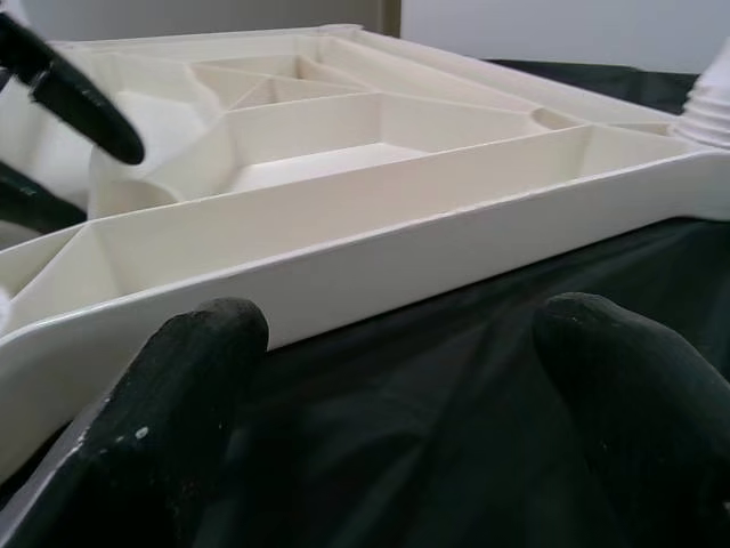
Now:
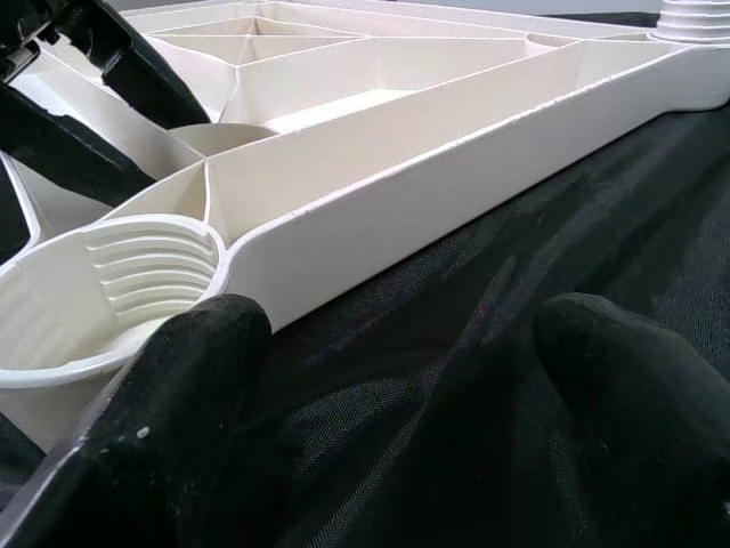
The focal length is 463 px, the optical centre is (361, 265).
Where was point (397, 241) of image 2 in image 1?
[396, 288]
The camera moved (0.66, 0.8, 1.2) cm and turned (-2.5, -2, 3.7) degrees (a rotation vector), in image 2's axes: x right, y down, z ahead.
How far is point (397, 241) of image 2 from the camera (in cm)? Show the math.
In image 1: (396, 288)
Lens distortion: small
With the camera's turn undone = (396, 288) rotated by (2.5, 2, -3.7) degrees = (413, 265)
Shift in y = 265 - 241 = 24 px
Pixels from centre = 265 - 265 = 0 px
Depth = (focal length · move down - pixels from centre · move ahead) / shift = (463 · 0.8 - 0 · 1.2) / 24 = (370.4 - 0) / 24 = 370.4 / 24 = 15.4 cm
